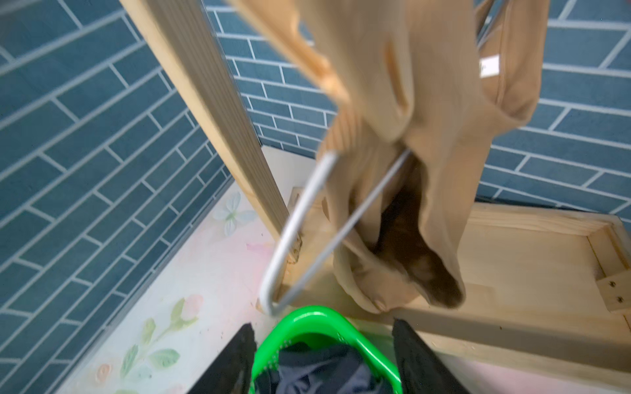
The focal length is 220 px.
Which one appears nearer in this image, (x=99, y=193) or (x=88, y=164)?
(x=88, y=164)

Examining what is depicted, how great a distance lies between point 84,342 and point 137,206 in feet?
0.881

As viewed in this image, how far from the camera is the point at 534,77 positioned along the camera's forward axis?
0.148 meters

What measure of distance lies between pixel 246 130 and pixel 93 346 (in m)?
0.528

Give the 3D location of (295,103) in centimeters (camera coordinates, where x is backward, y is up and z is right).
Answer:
(-50.4, 21.4, -5.1)

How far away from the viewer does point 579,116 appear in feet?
0.973

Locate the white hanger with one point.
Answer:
(295, 231)

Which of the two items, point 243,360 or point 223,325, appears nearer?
point 243,360

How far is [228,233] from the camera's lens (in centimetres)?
50.3

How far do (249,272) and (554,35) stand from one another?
55.0cm

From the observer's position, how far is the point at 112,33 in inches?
13.39

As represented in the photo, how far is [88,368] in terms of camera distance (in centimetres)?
38.8

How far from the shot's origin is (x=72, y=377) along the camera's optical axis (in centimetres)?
39.2

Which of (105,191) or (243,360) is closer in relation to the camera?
(243,360)

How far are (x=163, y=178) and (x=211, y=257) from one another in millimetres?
190

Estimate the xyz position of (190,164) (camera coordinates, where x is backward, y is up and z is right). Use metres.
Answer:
(-0.525, 0.088, -0.305)

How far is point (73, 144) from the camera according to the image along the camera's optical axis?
34.0 centimetres

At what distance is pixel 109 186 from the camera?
15.60 inches
